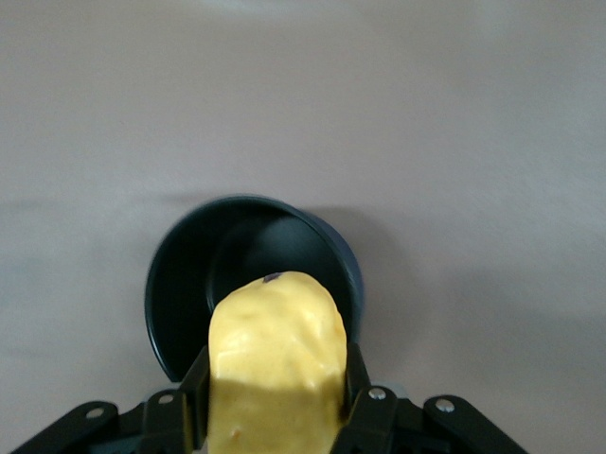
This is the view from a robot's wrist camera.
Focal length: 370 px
Query: depth of the point at column 414, row 182
Round it.
Result: 31 centimetres
Query: How much extra depth does the point at column 108, row 288 have over the point at column 470, row 426? Round it.
Result: 31 centimetres
Query: Tell me how far into the scene the point at column 235, row 72 sits, measured from the camera. Round it.
Result: 36 centimetres
Query: I'd like to know the distance between the point at column 235, row 72 and the point at column 414, row 182. Round it.
Result: 20 centimetres
Query: what's the gap in depth from the point at column 174, row 215 to the point at column 27, row 227
Round it.
Result: 6 centimetres
Query: How far is the point at column 174, row 215 from the point at column 27, row 227? Round it.
Result: 21 centimetres
